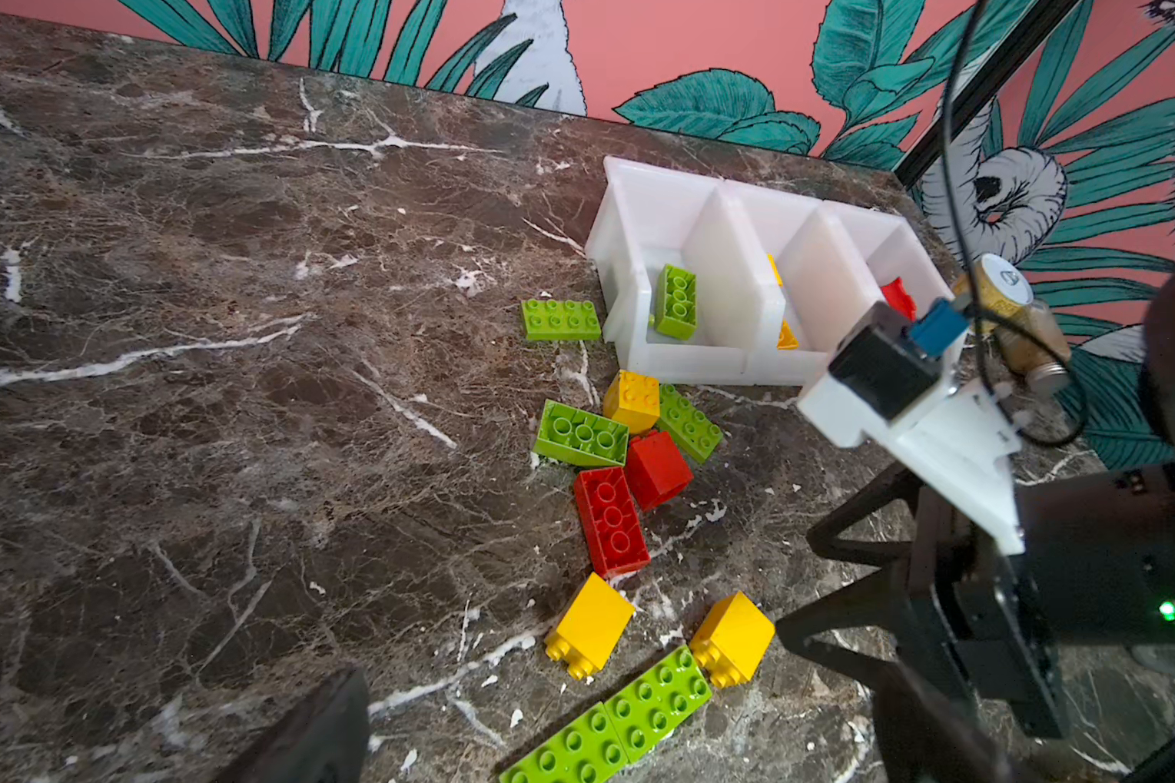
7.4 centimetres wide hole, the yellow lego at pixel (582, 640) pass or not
Yep.
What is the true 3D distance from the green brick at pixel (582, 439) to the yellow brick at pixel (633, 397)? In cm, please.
4.6 centimetres
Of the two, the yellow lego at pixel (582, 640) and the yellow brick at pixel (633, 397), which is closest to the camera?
The nearer one is the yellow lego.
